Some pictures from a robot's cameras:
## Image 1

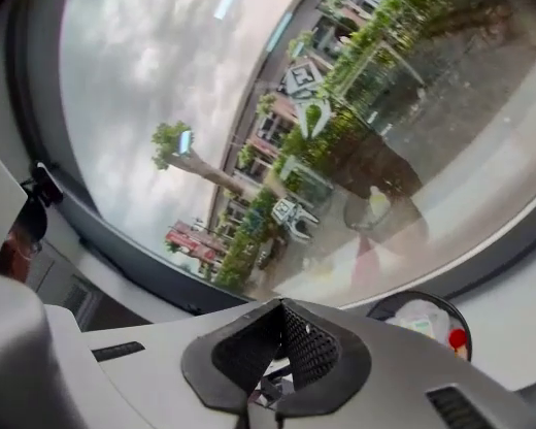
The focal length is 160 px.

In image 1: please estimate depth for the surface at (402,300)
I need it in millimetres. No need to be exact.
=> Seen from the camera, the surface at (402,300) lies at a depth of 325 mm.
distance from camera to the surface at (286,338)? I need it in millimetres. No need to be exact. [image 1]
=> The z-distance from the camera to the surface at (286,338) is 90 mm.
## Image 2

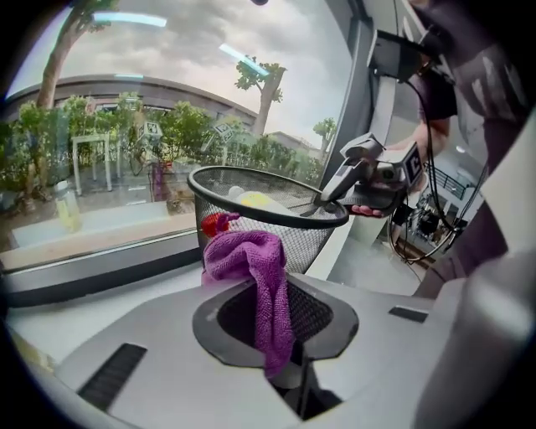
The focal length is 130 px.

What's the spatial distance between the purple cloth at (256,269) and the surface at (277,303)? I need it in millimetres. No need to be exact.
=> In the real scene, the purple cloth at (256,269) and the surface at (277,303) are separated by 32 mm, point to point.
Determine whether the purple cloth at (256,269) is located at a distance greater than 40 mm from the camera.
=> yes
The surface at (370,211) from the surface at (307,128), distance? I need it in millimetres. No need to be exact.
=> The Euclidean distance from the surface at (370,211) to the surface at (307,128) measures 608 mm.
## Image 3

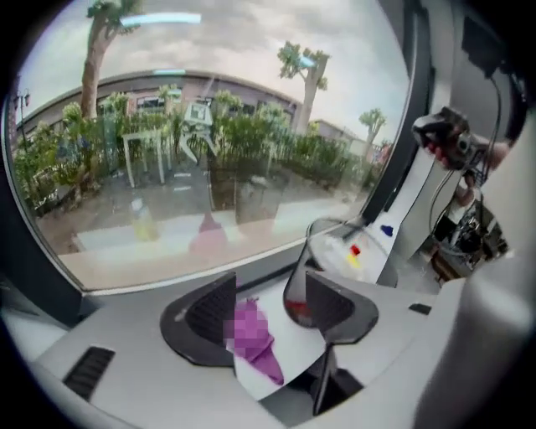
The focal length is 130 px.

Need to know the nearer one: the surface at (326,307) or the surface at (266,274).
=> Between the surface at (326,307) and the surface at (266,274), the one that comes first in depth is the surface at (326,307).
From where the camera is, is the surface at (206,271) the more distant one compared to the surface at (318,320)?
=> yes
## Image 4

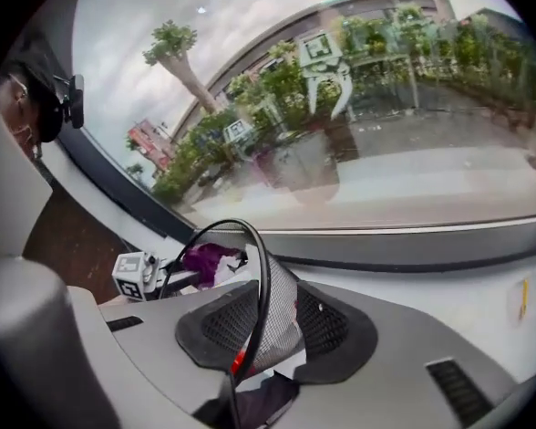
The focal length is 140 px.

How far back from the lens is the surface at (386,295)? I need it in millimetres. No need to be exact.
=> The range from the camera to the surface at (386,295) is 197 mm.
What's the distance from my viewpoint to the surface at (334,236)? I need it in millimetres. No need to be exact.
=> In this image, the depth of the surface at (334,236) is roughly 302 mm.
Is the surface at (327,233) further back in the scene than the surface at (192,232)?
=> no
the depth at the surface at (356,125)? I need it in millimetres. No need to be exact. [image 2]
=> The estimated depth of the surface at (356,125) from the camera is 819 mm.
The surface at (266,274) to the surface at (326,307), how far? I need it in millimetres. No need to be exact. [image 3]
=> The distance of the surface at (266,274) from the surface at (326,307) is about 312 mm.
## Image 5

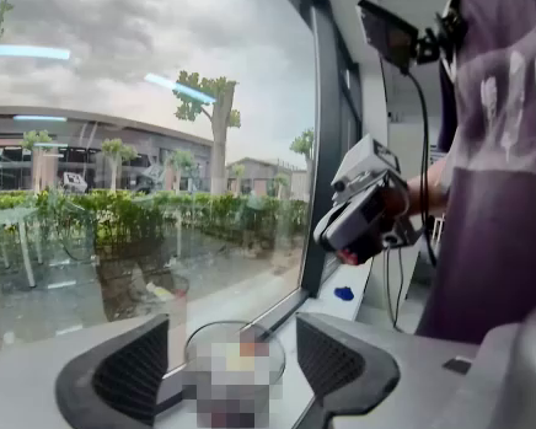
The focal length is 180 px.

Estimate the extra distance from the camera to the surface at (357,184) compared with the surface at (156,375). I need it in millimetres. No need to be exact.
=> The surface at (357,184) sits deeper in the scene than the surface at (156,375), by 195 mm.
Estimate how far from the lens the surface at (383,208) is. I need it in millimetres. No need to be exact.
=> The surface at (383,208) lies at roughly 213 mm from the camera.
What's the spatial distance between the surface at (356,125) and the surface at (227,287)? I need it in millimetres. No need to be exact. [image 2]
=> As the crow flies, the surface at (356,125) to the surface at (227,287) is 1325 mm.
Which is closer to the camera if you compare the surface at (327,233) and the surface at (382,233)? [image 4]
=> Between the surface at (327,233) and the surface at (382,233), the one that comes first in depth is the surface at (382,233).
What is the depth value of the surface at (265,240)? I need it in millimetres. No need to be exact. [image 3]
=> From where the picture was taken, the surface at (265,240) is about 440 mm away.
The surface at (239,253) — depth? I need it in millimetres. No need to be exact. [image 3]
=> The z-distance from the camera to the surface at (239,253) is 383 mm.
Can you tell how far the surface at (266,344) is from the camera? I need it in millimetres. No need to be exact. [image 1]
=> From where the picture was taken, the surface at (266,344) is about 83 mm away.
